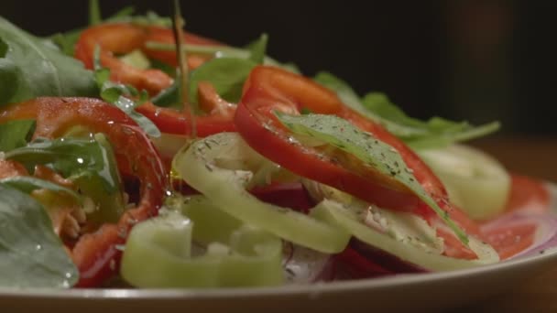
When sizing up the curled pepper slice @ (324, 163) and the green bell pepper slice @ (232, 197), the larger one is the curled pepper slice.
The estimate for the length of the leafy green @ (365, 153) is 3 inches.
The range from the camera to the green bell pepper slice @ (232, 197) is 14 inches.
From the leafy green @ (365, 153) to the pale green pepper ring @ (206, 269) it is 3 inches.
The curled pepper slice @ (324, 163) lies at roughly 15 inches from the camera.
